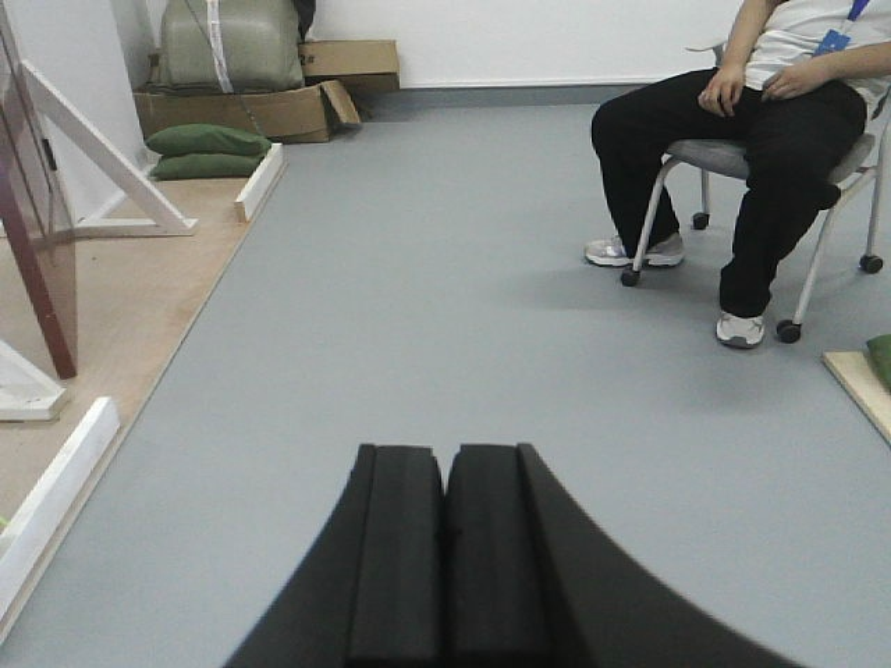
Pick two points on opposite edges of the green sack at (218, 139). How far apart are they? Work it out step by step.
Physical span ≈ 47.5 cm
Edge pixels: (146, 139), (267, 139)
Span in the image = 267 − 146 = 121 px
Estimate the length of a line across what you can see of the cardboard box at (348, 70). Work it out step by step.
Physical span ≈ 22.5 cm
Edge pixels: (348, 41), (348, 89)
Span in the image = 89 − 41 = 48 px
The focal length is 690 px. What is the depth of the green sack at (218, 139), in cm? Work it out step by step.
Distance = focal length × physical span / span in the image = 690 × 47.5 / 121 = 270.9 cm
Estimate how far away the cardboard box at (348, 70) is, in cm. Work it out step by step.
Distance = focal length × physical span / span in the image = 690 × 22.5 / 48 = 323.4 cm
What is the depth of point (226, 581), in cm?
119.2
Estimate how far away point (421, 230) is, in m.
2.415
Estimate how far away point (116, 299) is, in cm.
200.6
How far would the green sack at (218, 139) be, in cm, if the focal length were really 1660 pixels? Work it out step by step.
Distance = focal length × physical span / span in the image = 1660 × 47.5 / 121 = 651.7 cm
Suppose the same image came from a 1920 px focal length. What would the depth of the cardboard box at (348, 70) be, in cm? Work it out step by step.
Distance = focal length × physical span / span in the image = 1920 × 22.5 / 48 = 900.0 cm
